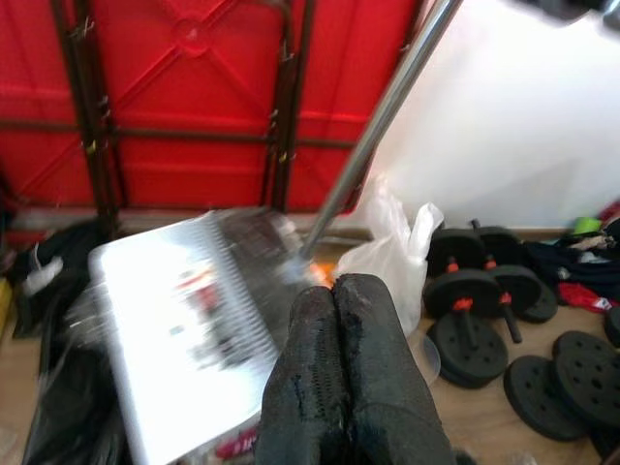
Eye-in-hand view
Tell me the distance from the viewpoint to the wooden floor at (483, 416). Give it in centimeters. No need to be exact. 99 centimeters
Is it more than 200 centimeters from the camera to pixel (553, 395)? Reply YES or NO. NO
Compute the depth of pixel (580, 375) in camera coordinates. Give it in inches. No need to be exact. 42 inches
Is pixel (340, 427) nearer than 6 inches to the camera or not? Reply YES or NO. YES
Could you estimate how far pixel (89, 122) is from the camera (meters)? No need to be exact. 0.76 meters
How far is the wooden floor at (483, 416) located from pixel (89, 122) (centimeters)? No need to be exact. 112 centimeters
